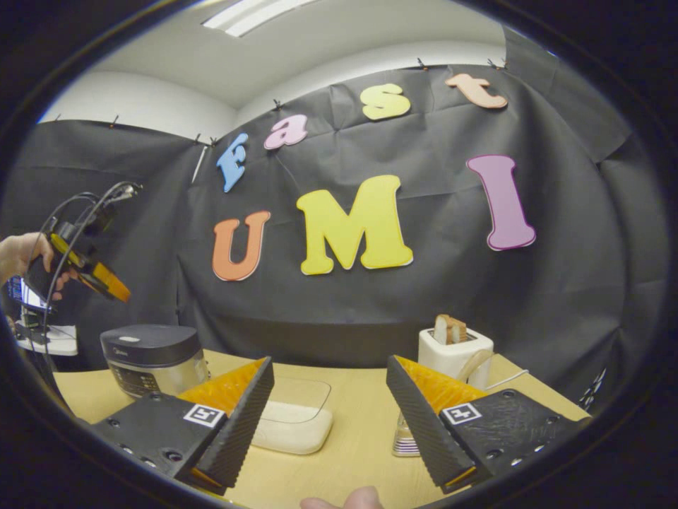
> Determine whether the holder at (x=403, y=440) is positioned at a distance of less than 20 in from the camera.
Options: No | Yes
Yes
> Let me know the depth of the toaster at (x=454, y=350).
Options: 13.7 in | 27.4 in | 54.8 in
13.7 in
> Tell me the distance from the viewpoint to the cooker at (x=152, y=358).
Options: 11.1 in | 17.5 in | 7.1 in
11.1 in
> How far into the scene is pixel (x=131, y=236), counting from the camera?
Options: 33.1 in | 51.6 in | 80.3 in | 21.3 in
33.1 in
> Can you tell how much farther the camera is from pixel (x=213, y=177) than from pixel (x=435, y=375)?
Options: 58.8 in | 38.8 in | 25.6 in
38.8 in
